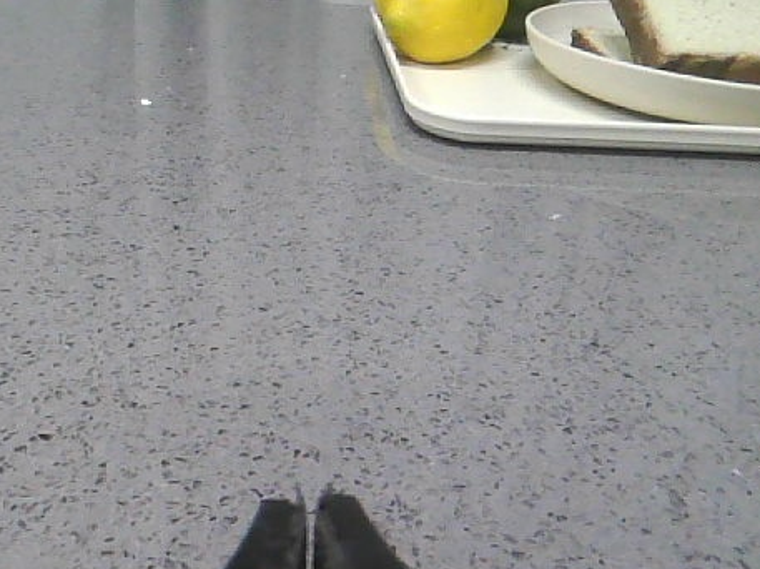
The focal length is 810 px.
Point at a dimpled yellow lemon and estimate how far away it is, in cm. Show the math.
Position in the image: (429, 30)
Edges: (386, 30), (496, 30)
Size in pixels = 496 − 386 = 110 px
Physical size ≈ 6.5 cm
Depth = focal length × physical size / size in pixels = 810 × 6.5 / 110 = 47.9 cm
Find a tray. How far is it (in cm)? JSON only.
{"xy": [496, 97], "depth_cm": 44.2}
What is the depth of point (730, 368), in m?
0.242
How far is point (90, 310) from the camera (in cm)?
25.1
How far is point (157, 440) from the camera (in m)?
0.202
